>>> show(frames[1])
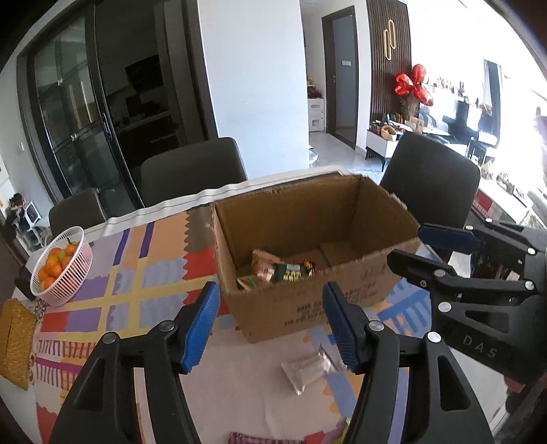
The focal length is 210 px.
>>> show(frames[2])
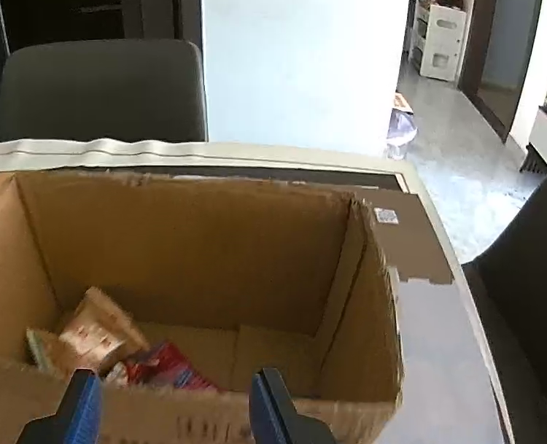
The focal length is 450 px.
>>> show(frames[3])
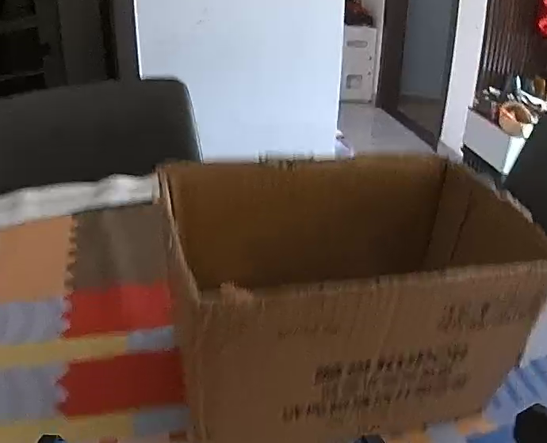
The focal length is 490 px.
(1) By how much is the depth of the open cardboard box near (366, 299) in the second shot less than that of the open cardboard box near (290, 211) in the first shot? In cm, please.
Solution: 6.3 centimetres
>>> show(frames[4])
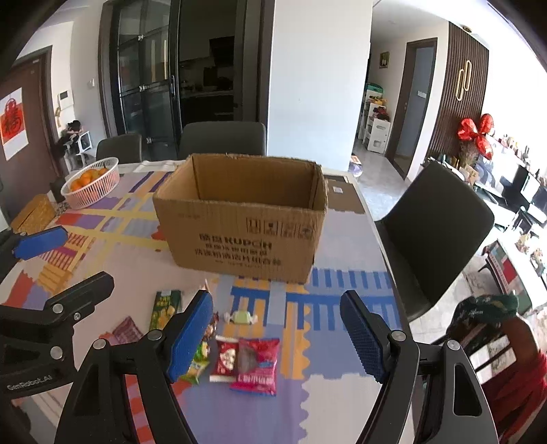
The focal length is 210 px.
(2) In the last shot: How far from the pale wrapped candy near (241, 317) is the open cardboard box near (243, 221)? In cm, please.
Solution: 13.8 centimetres
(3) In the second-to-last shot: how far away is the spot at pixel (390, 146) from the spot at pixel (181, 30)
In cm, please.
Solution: 196.9 centimetres
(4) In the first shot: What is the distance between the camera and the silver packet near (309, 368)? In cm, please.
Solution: 21.9 centimetres
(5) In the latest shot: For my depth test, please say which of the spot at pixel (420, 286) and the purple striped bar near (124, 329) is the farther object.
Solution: The spot at pixel (420, 286)
